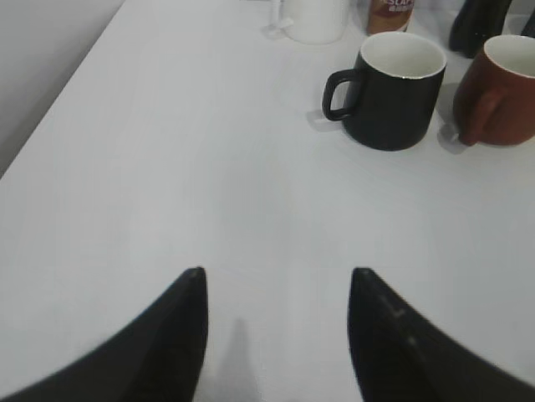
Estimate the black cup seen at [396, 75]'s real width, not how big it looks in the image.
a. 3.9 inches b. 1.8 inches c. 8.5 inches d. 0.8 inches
a
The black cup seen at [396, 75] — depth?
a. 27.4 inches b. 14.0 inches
b
